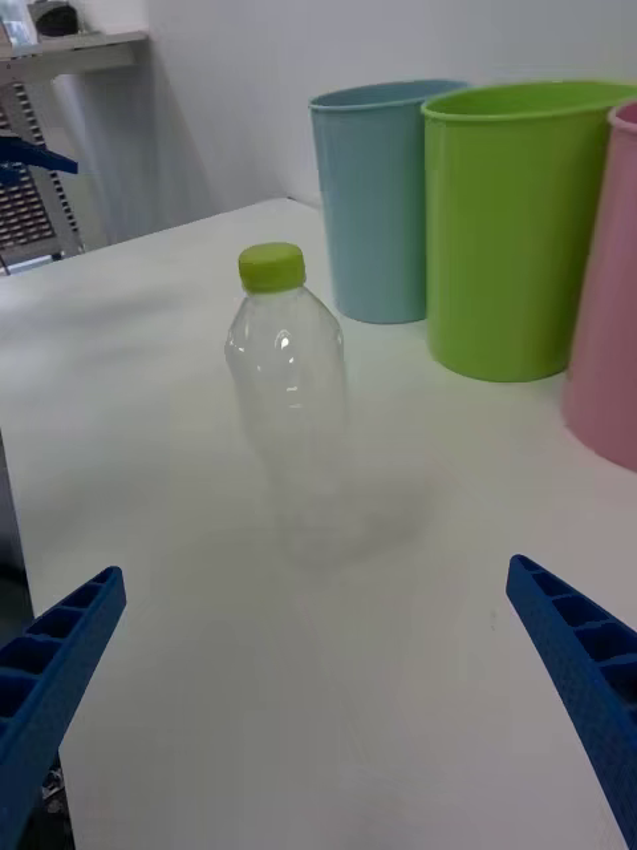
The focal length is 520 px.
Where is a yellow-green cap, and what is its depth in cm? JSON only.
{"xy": [268, 267], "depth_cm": 23.8}
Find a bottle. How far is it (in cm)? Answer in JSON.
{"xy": [284, 359], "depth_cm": 25.4}
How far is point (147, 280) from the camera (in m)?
0.782
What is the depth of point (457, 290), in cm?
45.3
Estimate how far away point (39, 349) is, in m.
0.645
